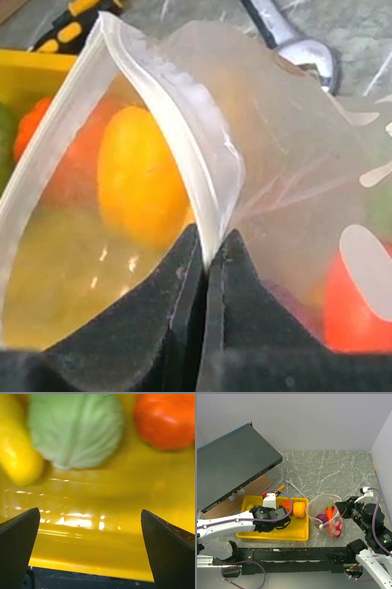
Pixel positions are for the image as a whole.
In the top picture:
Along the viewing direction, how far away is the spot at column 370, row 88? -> 40 cm
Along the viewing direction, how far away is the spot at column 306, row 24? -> 43 cm
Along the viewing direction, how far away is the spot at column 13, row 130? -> 46 cm
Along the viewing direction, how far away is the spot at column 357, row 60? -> 41 cm
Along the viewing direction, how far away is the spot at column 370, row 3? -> 41 cm
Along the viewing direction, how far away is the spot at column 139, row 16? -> 51 cm
